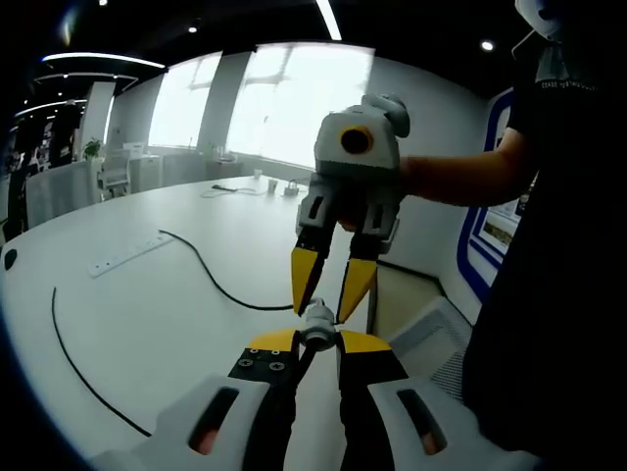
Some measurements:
<question>Along the camera's depth axis, how much farther is point (407, 205) than point (332, 369)?</question>
<answer>approx. 6.3 feet</answer>
<question>What is the distance between the camera and point (176, 130)?</question>
<answer>approx. 9.1 feet</answer>
<question>Estimate how far from the lens the gland at (315, 327) is.</question>
<answer>approx. 0.4 feet</answer>
<question>Estimate the distance between the camera and point (460, 226).</question>
<answer>approx. 6.7 feet</answer>
<question>Looking at this photo, what's the depth of point (383, 121)?</question>
<answer>approx. 0.5 feet</answer>
